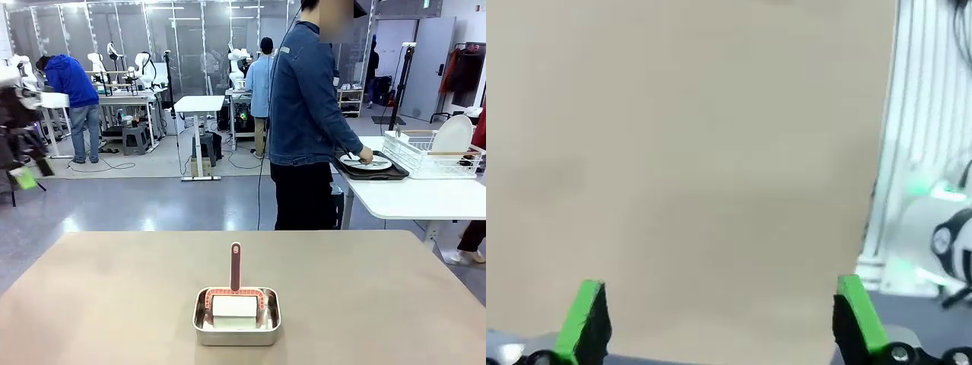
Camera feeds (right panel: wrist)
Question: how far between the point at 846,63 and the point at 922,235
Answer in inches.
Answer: approximately 12.5 in

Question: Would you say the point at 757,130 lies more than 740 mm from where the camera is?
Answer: no

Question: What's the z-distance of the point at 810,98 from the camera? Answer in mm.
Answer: approximately 487 mm

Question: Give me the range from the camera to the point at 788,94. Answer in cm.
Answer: approximately 48.2 cm

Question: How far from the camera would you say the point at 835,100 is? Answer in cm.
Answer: approximately 49.2 cm

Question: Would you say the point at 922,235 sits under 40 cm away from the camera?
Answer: no

